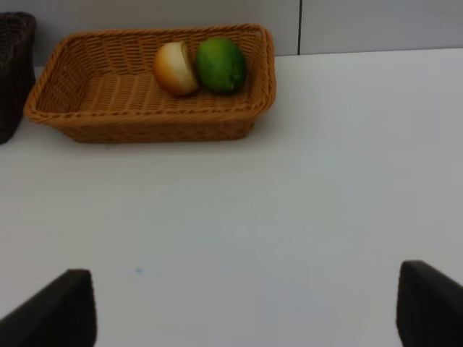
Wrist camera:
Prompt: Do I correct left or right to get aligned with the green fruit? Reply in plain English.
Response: My answer: left.

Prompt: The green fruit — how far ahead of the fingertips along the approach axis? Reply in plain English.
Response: 17.2 inches along the approach axis.

